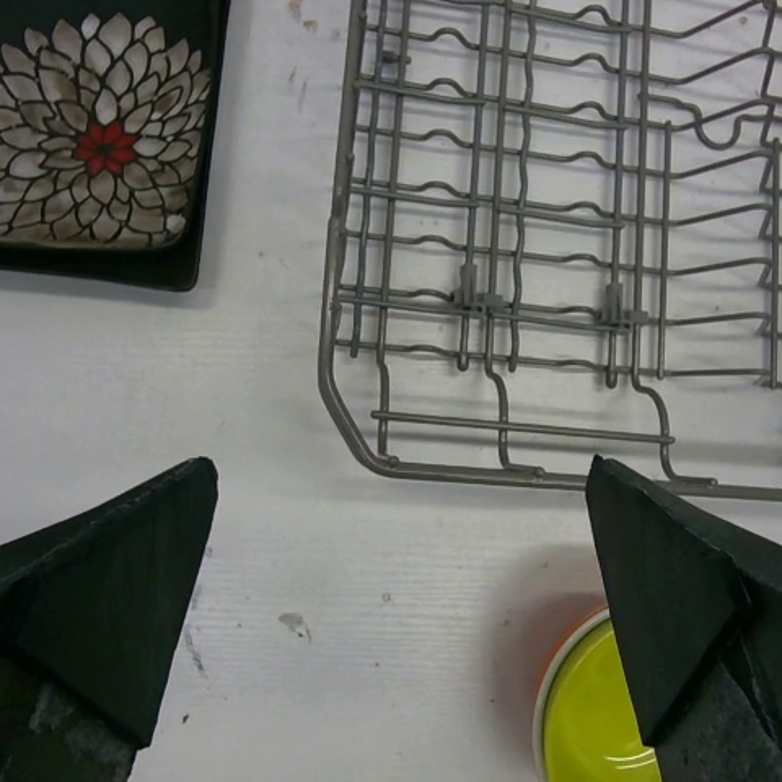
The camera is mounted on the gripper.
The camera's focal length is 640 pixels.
Does a move to the right take the gripper away from the dish rack at pixel (636,228)? Answer: No
Which horizontal side of the robot's hand does the yellow-green bowl at pixel (585,725) occupy in the photo? Answer: Right
To place the yellow-green bowl at pixel (585,725) at the dish rack at pixel (636,228), would a person move it down or up in the picture? Answer: Up
